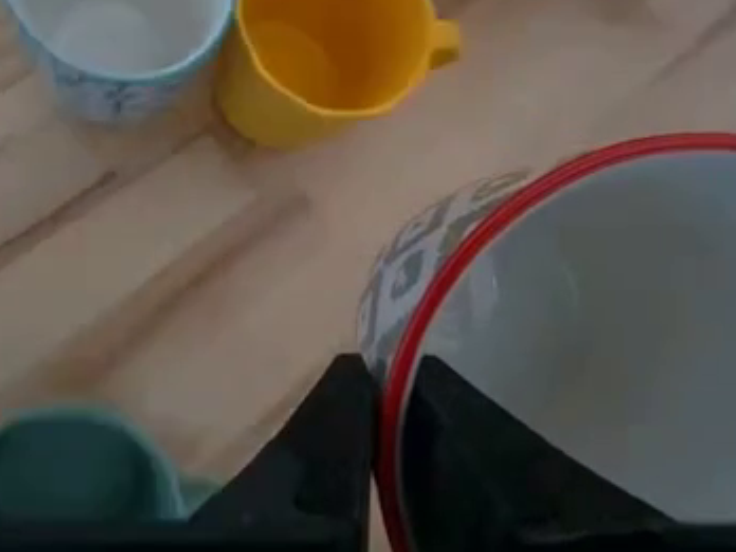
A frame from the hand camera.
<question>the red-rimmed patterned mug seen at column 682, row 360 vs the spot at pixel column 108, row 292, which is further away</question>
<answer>Looks like the spot at pixel column 108, row 292.</answer>
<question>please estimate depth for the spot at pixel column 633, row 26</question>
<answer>The depth is 47.6 cm.</answer>
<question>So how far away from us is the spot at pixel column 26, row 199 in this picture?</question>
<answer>Somewhere near 31.9 cm.</answer>
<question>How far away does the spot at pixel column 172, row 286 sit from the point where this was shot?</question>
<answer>About 34.5 cm.</answer>
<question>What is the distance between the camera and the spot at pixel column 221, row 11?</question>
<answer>About 25.2 cm from the camera.</answer>
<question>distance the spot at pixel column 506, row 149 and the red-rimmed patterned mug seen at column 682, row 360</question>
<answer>Around 30.1 cm.</answer>
